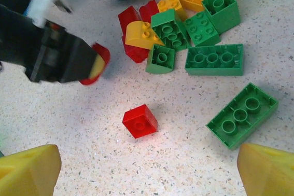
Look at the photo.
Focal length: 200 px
how far ahead of the gripper tips is the red cube near (140,120) along its axis
(A) 13 cm (B) 27 cm
Answer:
(A) 13 cm
I need to know whether the long green brick near (241,115) is less than 9 cm from the hand's fingertips.
(A) No (B) Yes
Answer:
(A) No
